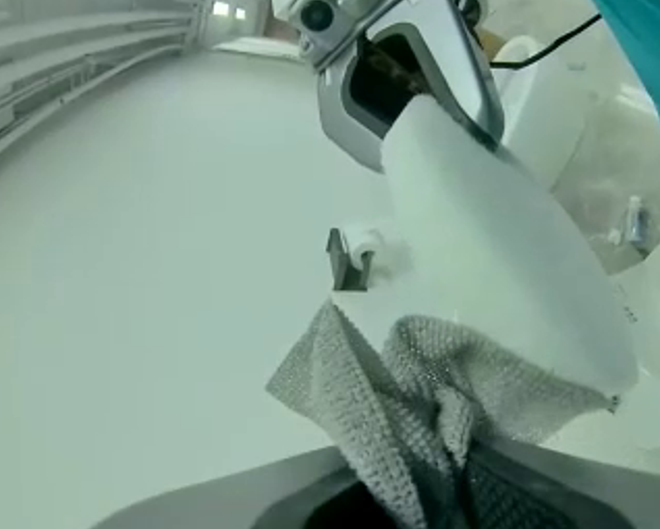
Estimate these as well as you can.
**Tell me the distance between the camera and the spot at x=154, y=301. Report lengths in millimeters.**
about 757 mm

**Give the 3D distance separating the handle at x=353, y=258 and the spot at x=295, y=291. Report lengths in millimeters.**
about 180 mm

**Check whether the distance from the camera to the spot at x=432, y=42 exceeds 80 mm.**
yes

**Give the depth of the spot at x=372, y=67 relative to the camera. Report lengths in millimeters.**
about 161 mm

